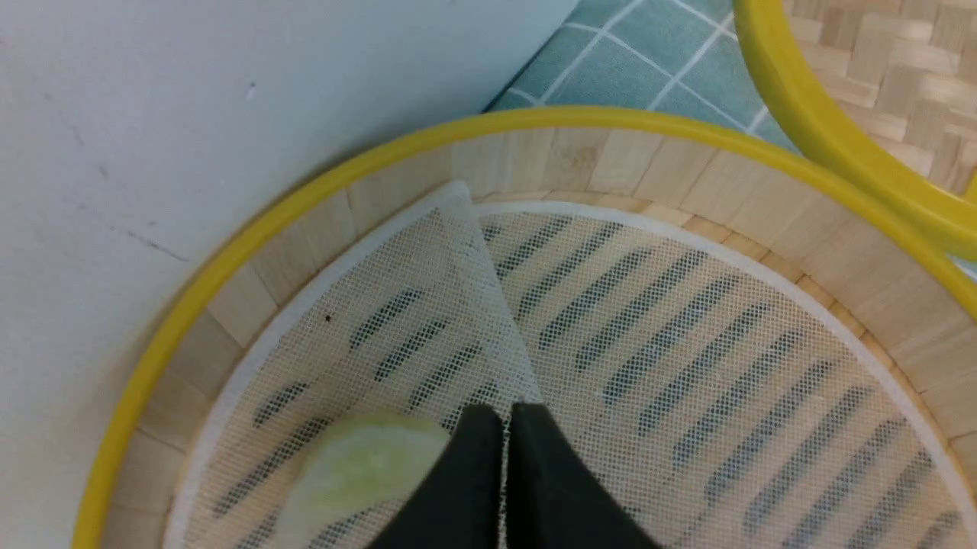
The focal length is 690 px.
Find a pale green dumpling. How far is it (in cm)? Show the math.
Pixel: (375, 452)
Edges: (284, 503), (437, 425)
Apparent size = √((437 - 284)² + (503 - 425)²) = 172 px
Physical size ≈ 5.1 cm
Depth = focal length × physical size / apparent size = 690 × 5.1 / 172 = 20.5 cm
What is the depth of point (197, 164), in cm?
16.2
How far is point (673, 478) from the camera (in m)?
0.221
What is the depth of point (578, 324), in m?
0.237
